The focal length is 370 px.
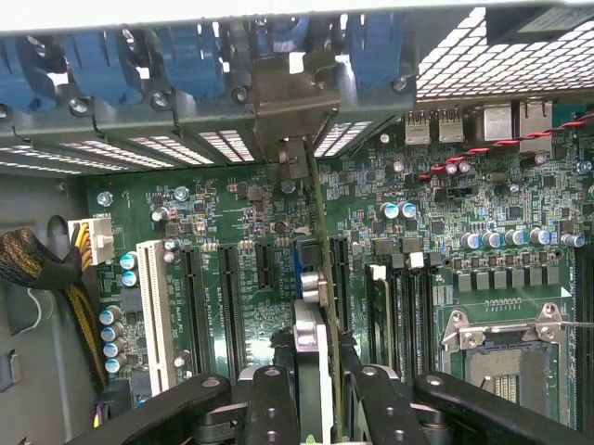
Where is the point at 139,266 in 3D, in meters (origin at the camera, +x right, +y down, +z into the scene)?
(-0.081, 0.021, 0.189)

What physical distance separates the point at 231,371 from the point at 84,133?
155 millimetres

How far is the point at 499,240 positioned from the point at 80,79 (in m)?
0.21

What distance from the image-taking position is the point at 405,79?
0.304 feet

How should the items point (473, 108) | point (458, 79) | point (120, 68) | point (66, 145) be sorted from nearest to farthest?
point (120, 68) → point (66, 145) → point (458, 79) → point (473, 108)

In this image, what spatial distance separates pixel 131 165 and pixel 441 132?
155 millimetres

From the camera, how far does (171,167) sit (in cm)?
19.2

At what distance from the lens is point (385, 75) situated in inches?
3.37

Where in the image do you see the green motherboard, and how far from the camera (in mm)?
(232, 212), 203 mm

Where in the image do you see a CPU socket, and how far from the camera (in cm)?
[505, 345], 21.1 cm

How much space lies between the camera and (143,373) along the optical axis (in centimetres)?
20.4

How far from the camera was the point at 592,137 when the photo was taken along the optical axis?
208mm

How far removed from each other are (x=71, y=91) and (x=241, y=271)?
0.13m

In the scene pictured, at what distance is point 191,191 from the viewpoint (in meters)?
0.20

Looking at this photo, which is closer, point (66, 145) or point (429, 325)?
point (66, 145)

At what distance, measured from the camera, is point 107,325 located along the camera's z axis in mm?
200

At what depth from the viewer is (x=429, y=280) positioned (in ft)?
0.68

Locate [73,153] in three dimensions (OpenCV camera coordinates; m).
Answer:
(-0.075, -0.025, 0.122)

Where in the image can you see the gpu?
[319, 305]

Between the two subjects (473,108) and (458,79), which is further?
(473,108)
